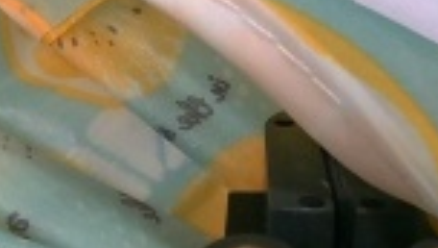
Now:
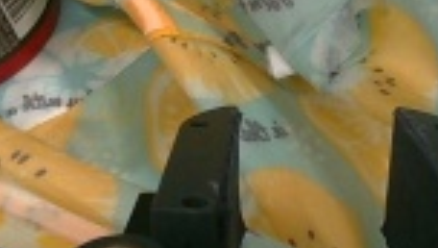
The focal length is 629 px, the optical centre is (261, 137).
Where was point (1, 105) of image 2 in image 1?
out of view
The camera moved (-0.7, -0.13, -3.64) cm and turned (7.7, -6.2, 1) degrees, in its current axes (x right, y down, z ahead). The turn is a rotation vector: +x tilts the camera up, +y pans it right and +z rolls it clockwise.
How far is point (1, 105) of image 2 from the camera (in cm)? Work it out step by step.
In image 1: out of view, so can't triangulate
Depth ~ 17.4 cm
